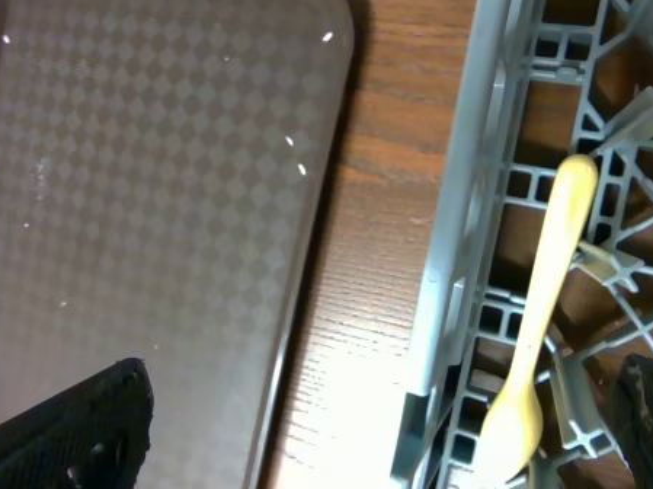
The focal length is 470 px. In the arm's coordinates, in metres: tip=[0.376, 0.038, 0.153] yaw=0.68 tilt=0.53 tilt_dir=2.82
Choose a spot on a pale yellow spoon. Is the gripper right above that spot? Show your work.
Pale yellow spoon: pixel (512, 428)
Spot straight below the gripper: (430, 334)
Error right in the image ≈ 0.025 m
Error up in the image ≈ -0.054 m
Image right, in the arm's axes = (cos(yaw), sin(yaw)) = (cos(0.68), sin(0.68)) = (0.778, 0.629)
Image up, in the arm's axes = (-sin(yaw), cos(yaw)) = (-0.629, 0.778)
Move = error right · image right + error up · image up = 0.025 · (0.778, 0.629) + (-0.054) · (-0.629, 0.778) = (0.053, -0.026) m
Target = tip + move = (0.376, 0.038) + (0.053, -0.026) = (0.429, 0.012) m
Distance to move = √(0.053² + (-0.026)²) = 0.059 m
Lined up (within 0.02 m)? 0.059 ≥ 0.02, so no
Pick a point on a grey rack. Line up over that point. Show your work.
Grey rack: pixel (505, 64)
Spot straight below the gripper: (430, 334)
Error right in the image ≈ 0.022 m
Error up in the image ≈ 0.091 m
Image right, in the arm's axes = (cos(yaw), sin(yaw)) = (cos(0.68), sin(0.68)) = (0.778, 0.629)
Image up, in the arm's axes = (-sin(yaw), cos(yaw)) = (-0.629, 0.778)
Move = error right · image right + error up · image up = 0.022 · (0.778, 0.629) + 0.091 · (-0.629, 0.778) = (-0.040, 0.085) m
Target = tip + move = (0.376, 0.038) + (-0.040, 0.085) = (0.336, 0.123) m
Distance to move = √((-0.040)² + 0.085²) = 0.094 m
Lined up before moving (within 0.02 m)? 0.094 ≥ 0.02, so no
